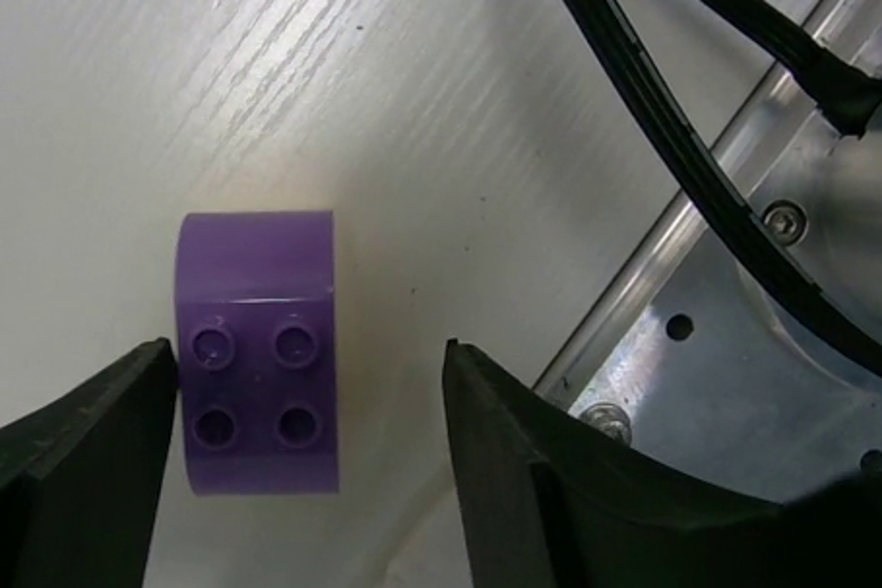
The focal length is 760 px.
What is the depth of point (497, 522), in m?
0.101
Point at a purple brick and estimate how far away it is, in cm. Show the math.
Pixel: (252, 272)
Endpoints: (253, 215), (258, 492)
Apparent size = √((258 - 253)² + (492 - 215)²) = 277 px
Physical size ≈ 5.7 cm
Distance = focal length · physical size / apparent size = 760 · 5.7 / 277 = 15.6 cm
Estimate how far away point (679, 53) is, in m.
0.176
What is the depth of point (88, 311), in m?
0.186
